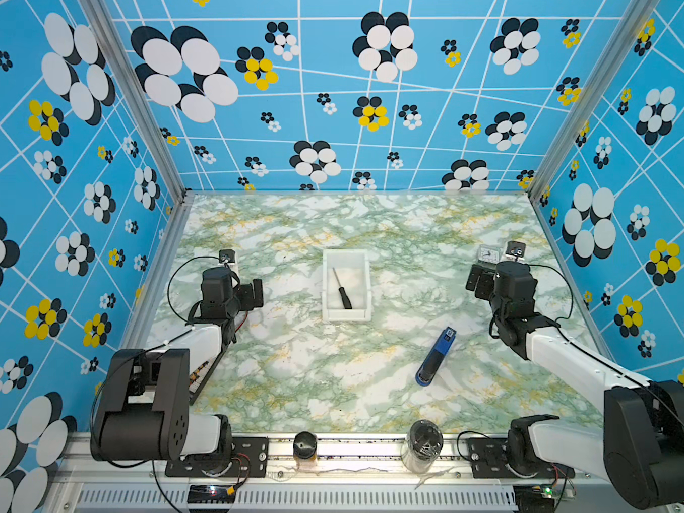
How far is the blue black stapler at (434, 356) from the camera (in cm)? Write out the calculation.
Actual size ≈ 15.4 cm
Opposite edges: (418, 385), (451, 327)
Size in pixels = sqrt((451 - 418)^2 + (385 - 327)^2) = 67 px
Focal length ≈ 370 px
Depth = focal length * actual size / size in pixels = 370 * 15.4 / 67 = 85.0 cm
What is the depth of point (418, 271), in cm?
103.6
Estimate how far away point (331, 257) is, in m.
0.987
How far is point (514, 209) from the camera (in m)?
1.177
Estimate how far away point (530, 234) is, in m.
1.115
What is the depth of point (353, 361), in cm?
88.2
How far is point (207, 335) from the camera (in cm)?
62.2
